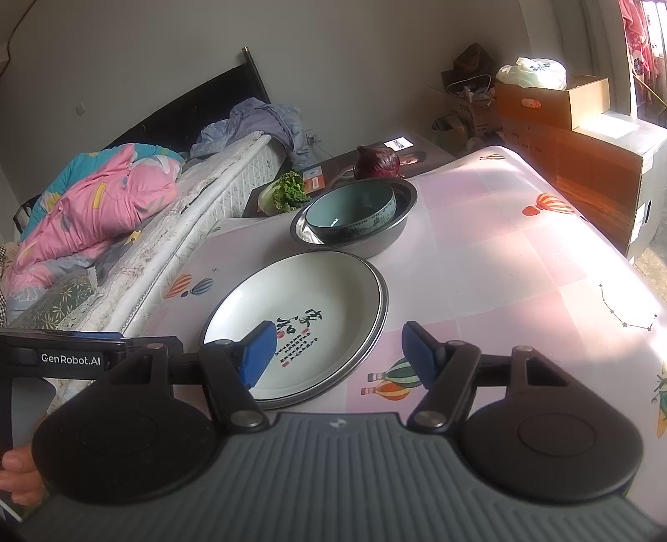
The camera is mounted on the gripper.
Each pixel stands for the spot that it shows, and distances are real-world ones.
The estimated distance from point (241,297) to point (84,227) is 73.0 centimetres.
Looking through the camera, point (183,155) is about 150.7 centimetres away.
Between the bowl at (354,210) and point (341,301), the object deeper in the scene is the bowl at (354,210).
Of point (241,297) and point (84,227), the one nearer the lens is point (241,297).
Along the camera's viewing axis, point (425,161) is 68.6 centimetres out.
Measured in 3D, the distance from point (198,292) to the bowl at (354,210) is 27.4 centimetres.
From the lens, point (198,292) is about 46.0 centimetres away.
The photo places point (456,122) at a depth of 149.1 centimetres.
